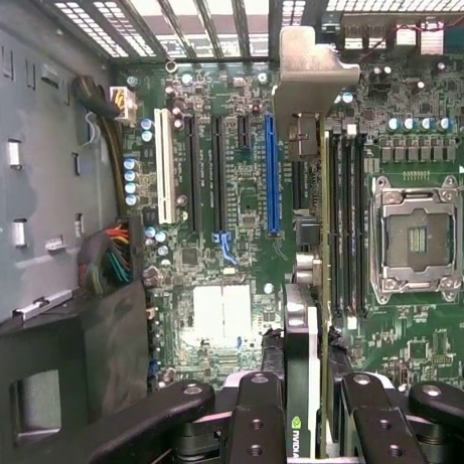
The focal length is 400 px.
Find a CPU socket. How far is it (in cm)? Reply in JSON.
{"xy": [416, 222], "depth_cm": 31.7}
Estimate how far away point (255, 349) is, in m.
0.321
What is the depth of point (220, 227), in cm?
31.1
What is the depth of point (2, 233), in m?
0.178
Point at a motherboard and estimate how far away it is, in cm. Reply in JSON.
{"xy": [422, 303], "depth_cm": 32.4}
